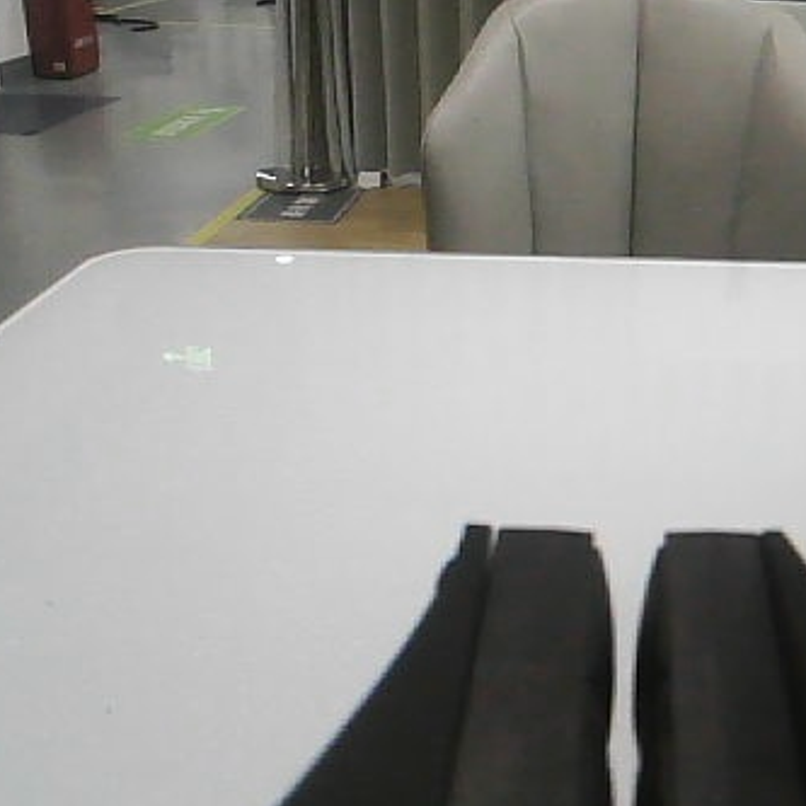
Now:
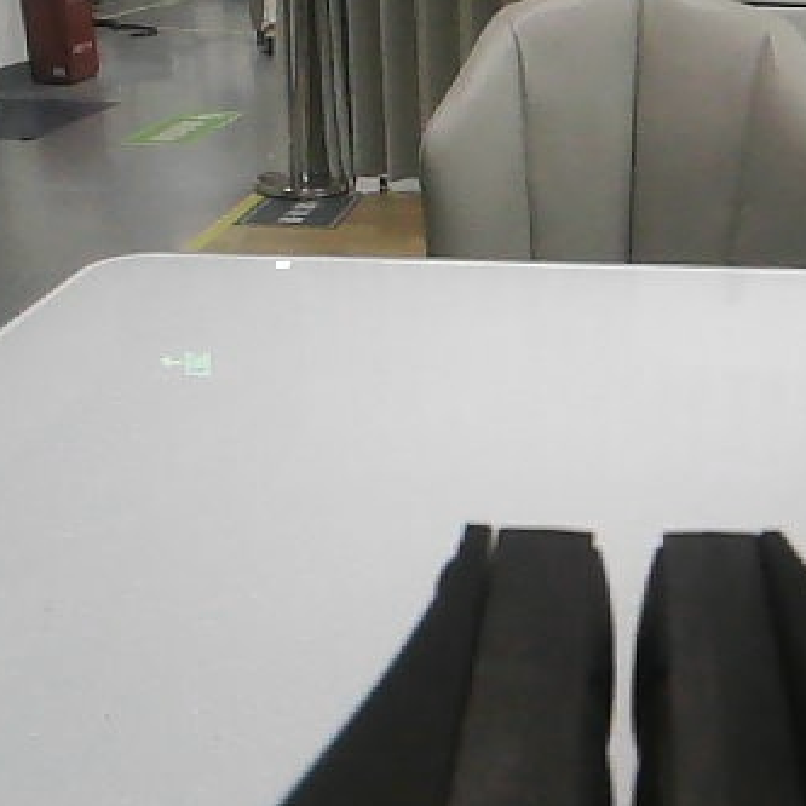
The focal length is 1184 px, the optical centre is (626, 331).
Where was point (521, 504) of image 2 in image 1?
[523, 503]
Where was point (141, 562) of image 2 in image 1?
[142, 557]
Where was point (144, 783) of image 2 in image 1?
[145, 778]
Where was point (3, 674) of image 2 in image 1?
[4, 669]
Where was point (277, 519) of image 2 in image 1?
[278, 513]
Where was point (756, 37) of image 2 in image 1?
[758, 31]
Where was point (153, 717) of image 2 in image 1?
[154, 712]
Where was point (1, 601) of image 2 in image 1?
[2, 596]
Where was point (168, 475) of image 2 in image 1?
[169, 470]
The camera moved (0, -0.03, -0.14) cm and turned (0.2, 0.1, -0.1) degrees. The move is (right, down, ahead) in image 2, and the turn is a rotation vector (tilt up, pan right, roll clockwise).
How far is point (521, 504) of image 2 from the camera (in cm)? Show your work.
In image 1: (523, 503)
Lens distortion: small
Without the rotation = (523, 503) rotated by (-0.2, -0.1, 0.1) degrees = (521, 507)
Shift in y = 507 − 504 = 3 px, too small to triangulate
Depth ≈ 53.8 cm
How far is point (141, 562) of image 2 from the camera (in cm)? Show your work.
In image 1: (142, 557)
Lens distortion: small
Without the rotation = (142, 557) rotated by (-0.2, -0.1, 0.1) degrees = (139, 561)
Shift in x = 139 − 141 = -2 px, too small to triangulate
Depth ≈ 48.2 cm
